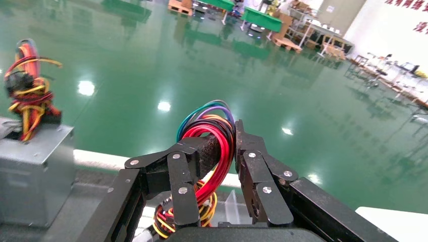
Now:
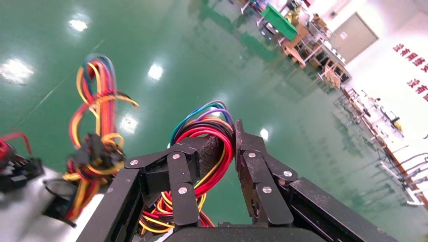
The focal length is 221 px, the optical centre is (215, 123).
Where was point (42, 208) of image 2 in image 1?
[6, 136]
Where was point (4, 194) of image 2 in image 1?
out of view
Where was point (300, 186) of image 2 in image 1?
on the gripper
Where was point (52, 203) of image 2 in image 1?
[14, 135]
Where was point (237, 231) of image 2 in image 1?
on the gripper
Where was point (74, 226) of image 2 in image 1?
[30, 144]
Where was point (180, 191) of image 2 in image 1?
on the gripper
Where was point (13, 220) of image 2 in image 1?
out of view
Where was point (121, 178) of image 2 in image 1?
on the gripper
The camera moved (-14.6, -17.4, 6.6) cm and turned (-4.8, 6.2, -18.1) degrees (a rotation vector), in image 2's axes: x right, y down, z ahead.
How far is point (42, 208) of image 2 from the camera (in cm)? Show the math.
Match in image 1: (6, 136)
Lens distortion: small
Without the rotation = (6, 136) rotated by (4.8, -6.2, 18.1) degrees = (-37, 40)
Disparity in y = 40 - 208 = -168 px
Pixels from centre = 40 - 123 = -83 px
Depth = (focal length × move down - pixels from centre × move ahead) / disparity = (221 × (-17.4) - (-83) × 6.6) / (-168) = (-3845.4 - (-547.8)) / (-168) = -3297.6 / (-168) = 19.6 cm
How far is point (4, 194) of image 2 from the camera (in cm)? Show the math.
Match in image 1: out of view, so can't triangulate
Depth by eye ≈ 18.4 cm
